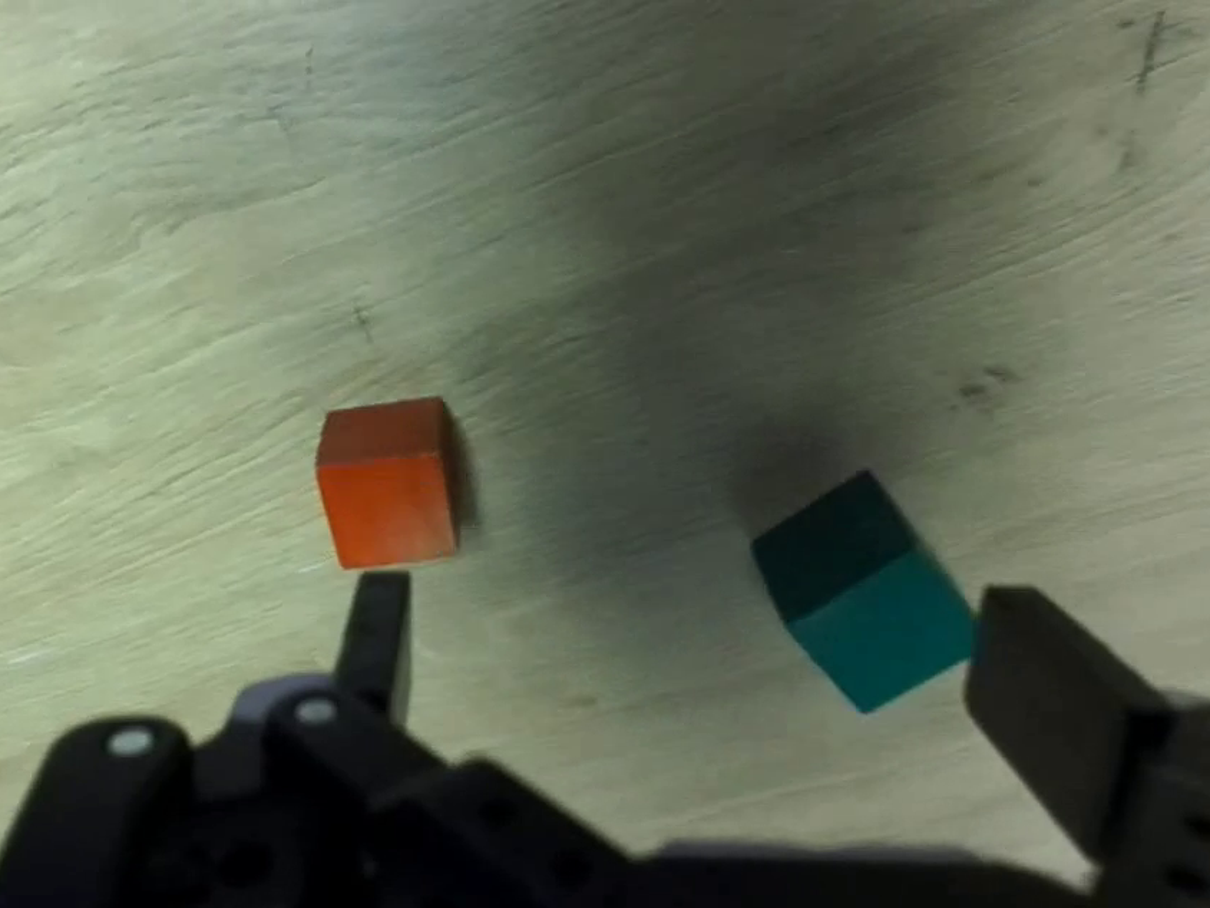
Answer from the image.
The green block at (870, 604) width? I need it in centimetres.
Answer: ~4.7 cm
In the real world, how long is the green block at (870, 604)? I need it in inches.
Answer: ~2.7 in
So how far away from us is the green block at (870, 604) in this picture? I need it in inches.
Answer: ~12.9 in
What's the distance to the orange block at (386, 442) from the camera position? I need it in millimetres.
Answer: ~323 mm
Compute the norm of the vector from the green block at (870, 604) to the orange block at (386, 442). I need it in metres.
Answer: ~0.159 m
